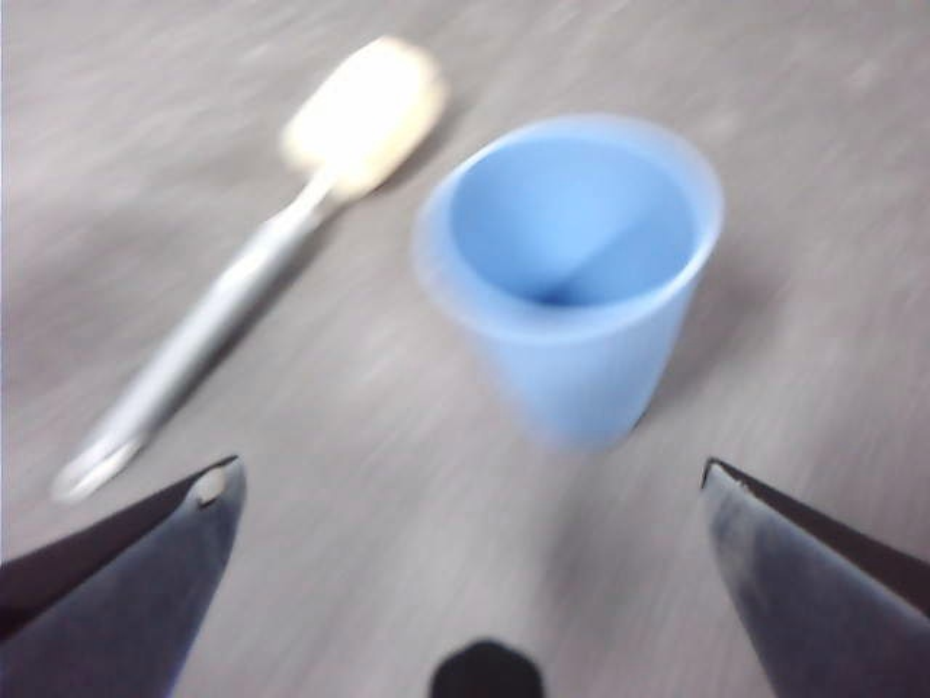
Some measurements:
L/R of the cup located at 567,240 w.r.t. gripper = right
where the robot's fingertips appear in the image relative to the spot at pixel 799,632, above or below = above
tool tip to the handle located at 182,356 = 21.3 cm
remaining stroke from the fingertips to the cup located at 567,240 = 13.1 cm
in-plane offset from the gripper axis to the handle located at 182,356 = 13.3 cm left, 4.0 cm down
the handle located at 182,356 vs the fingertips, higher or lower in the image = higher
